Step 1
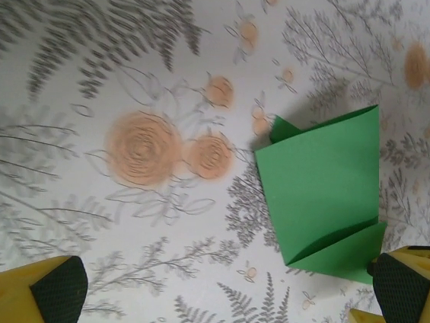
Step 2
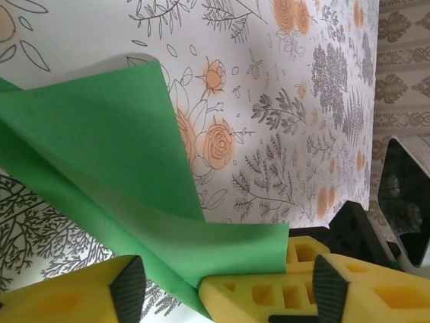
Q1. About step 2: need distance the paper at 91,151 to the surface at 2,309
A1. 5.6 cm

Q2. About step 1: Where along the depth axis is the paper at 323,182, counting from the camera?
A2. 22.3 cm

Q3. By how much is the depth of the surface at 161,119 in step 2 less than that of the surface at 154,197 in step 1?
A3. 3.4 cm

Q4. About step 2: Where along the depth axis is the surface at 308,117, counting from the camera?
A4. 29.5 cm

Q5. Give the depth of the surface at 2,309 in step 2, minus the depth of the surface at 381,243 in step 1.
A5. -20.5 cm

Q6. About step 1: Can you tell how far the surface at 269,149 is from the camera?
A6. 19.7 cm

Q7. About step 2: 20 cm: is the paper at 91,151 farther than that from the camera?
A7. nope

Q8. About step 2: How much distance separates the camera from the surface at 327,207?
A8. 36.6 cm

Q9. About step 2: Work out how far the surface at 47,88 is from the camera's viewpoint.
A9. 9.4 cm

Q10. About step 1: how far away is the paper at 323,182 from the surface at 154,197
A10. 12.9 cm

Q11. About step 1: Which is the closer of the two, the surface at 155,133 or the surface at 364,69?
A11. the surface at 155,133

